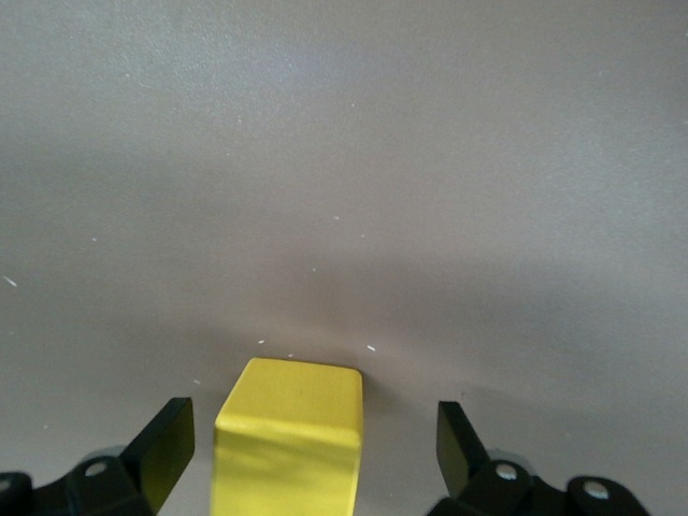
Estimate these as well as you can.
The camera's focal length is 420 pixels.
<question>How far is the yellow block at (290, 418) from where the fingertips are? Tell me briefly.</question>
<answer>The yellow block at (290, 418) sits 29 mm from the gripper's fingertips.</answer>
